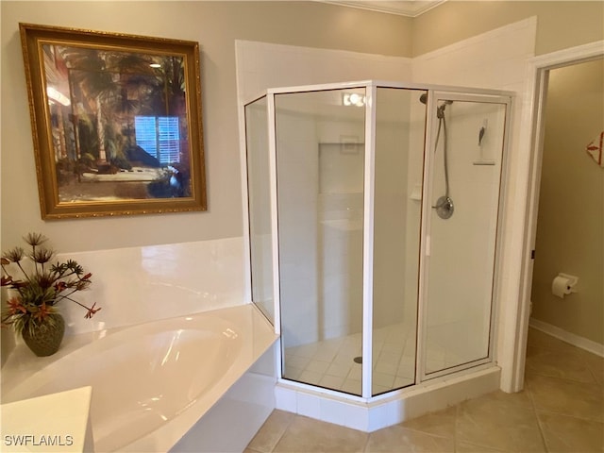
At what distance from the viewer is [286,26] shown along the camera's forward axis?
2.52 m

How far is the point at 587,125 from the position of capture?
2830 mm

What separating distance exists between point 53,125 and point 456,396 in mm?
2824

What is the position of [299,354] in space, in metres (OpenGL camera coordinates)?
(-0.02, -0.88, -2.60)

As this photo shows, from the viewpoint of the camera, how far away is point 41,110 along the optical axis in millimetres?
2031

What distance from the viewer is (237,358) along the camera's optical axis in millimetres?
2055

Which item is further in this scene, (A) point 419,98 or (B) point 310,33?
(B) point 310,33

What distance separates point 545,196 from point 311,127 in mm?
2109

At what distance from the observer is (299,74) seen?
2607 millimetres

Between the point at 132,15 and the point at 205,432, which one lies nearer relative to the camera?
the point at 205,432

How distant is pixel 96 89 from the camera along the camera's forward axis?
2127mm

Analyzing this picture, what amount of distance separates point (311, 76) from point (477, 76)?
1080mm

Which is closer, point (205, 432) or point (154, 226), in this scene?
point (205, 432)

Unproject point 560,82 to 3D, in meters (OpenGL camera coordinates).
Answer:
(2.03, 1.13, -2.98)

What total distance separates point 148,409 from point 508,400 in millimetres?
2162

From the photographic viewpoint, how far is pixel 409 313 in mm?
2510

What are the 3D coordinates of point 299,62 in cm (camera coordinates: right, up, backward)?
(-2, 112, -260)

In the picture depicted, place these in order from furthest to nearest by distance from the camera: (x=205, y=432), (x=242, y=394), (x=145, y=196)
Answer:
(x=145, y=196) > (x=242, y=394) > (x=205, y=432)

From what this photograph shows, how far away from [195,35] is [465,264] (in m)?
2.30

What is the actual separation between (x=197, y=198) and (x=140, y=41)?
0.96 m

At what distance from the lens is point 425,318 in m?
2.38

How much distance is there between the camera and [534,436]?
206 cm

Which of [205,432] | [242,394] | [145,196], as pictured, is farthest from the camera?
[145,196]
